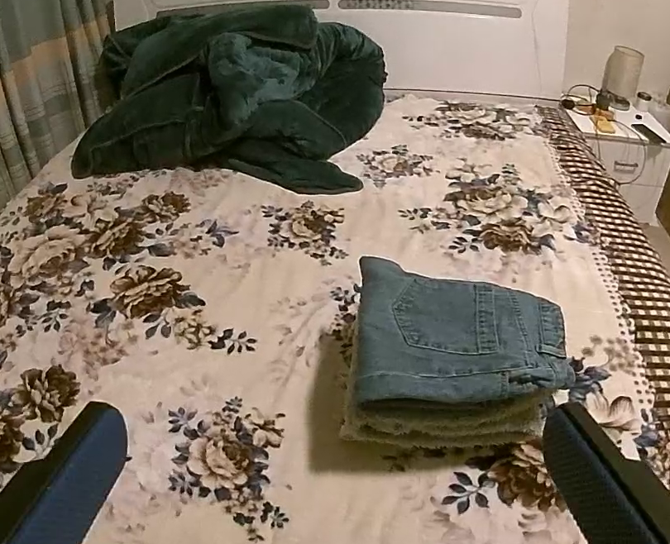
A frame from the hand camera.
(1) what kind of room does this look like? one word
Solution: bedroom
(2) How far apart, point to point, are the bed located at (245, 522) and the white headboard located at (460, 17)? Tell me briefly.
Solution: ~2.28 m
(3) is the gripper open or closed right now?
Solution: it's open
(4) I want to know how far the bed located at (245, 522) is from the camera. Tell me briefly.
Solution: Roughly 0.84 m from the viewpoint.
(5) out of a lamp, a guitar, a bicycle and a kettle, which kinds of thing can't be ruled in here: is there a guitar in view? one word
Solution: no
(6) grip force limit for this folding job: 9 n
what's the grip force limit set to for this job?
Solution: 9 n
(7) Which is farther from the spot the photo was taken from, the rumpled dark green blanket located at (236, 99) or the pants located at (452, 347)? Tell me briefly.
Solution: That's the rumpled dark green blanket.
